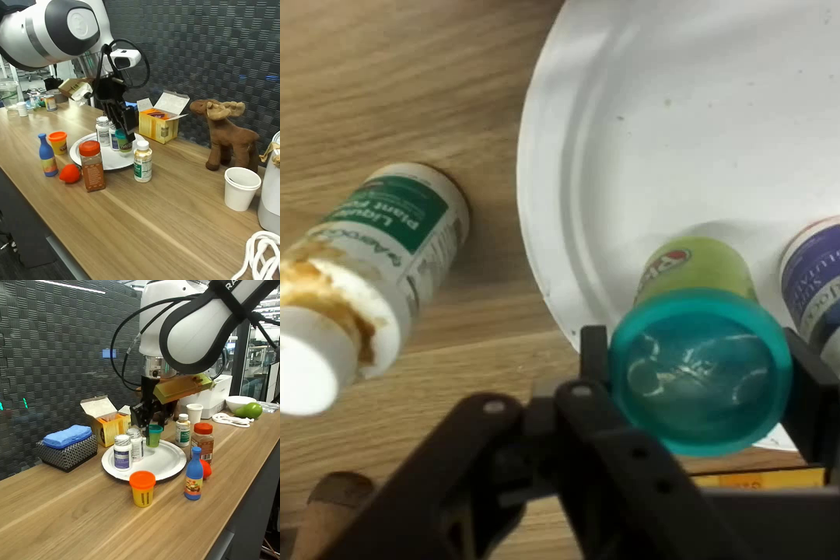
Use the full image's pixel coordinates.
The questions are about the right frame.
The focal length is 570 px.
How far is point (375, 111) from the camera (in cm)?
20.1
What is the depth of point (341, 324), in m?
0.146
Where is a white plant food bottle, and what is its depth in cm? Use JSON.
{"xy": [387, 225], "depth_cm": 16.9}
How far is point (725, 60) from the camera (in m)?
0.180
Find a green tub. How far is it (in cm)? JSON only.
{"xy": [698, 272], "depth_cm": 16.0}
